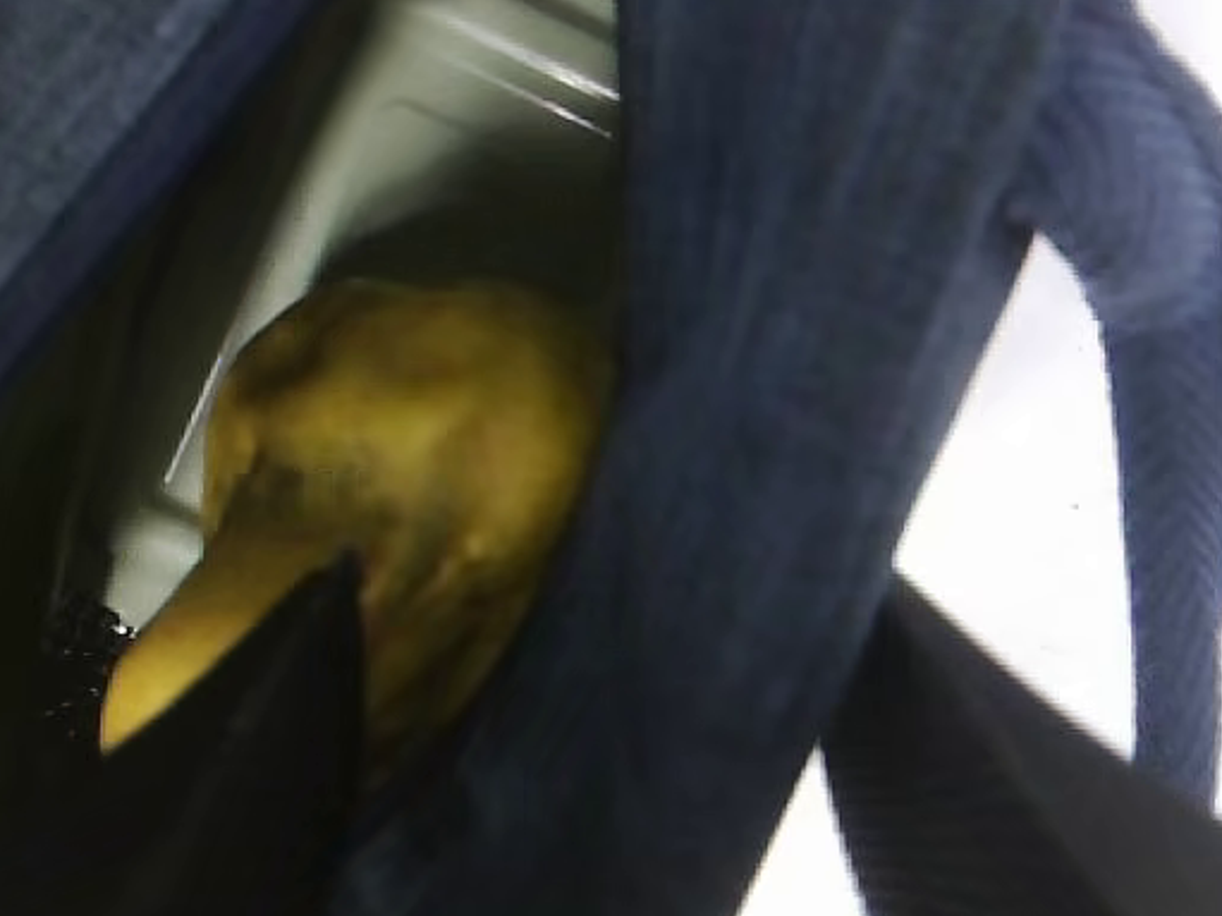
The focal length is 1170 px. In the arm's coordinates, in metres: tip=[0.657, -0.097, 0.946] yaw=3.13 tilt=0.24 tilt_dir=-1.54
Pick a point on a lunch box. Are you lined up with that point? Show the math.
Lunch box: at (460, 77)
Spot straight below the gripper: (588, 379)
Error right in the picture ≈ -0.022 m
Error up in the picture ≈ 0.062 m
Picture right, in the arm's axes = (cos(yaw), sin(yaw)) = (cos(3.13), sin(3.13)) = (-1.000, 0.012)
Picture up, in the arm's axes = (-sin(yaw), cos(yaw)) = (-0.012, -1.000)
Move = error right × picture right + error up × picture up = -0.022 × (-1.000, 0.012) + 0.062 × (-0.012, -1.000) = (0.021, -0.062) m
Goal = tip + move = (0.657, -0.097) + (0.021, -0.062) = (0.678, -0.159) m
Distance to move = √(0.021² + (-0.062)²) = 0.065 m
Lined up (within 0.02 m)? 0.065 ≥ 0.02, so no
